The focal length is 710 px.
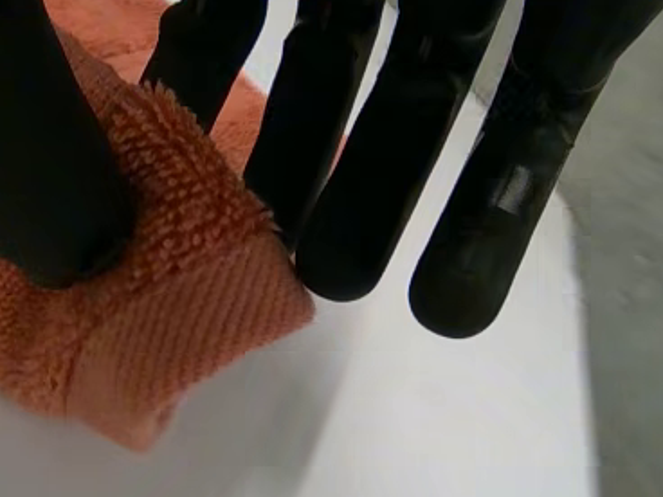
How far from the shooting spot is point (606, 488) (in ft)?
2.352

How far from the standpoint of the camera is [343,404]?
0.195 m

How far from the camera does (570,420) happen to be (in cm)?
29.7

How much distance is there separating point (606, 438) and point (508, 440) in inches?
19.66

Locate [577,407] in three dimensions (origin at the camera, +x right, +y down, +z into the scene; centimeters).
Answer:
(10.3, 6.8, 31.0)

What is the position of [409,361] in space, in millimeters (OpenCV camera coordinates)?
(25, 37, 233)

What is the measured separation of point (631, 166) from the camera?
593mm

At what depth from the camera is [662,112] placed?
573 mm

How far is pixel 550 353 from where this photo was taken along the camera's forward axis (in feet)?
1.083

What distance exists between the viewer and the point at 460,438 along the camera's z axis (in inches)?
8.84

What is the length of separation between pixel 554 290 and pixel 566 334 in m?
0.039

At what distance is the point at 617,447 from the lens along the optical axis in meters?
0.694

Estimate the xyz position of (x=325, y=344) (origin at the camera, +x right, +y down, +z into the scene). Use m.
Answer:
(-0.002, 0.028, 0.206)

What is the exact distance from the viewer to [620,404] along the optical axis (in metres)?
0.676
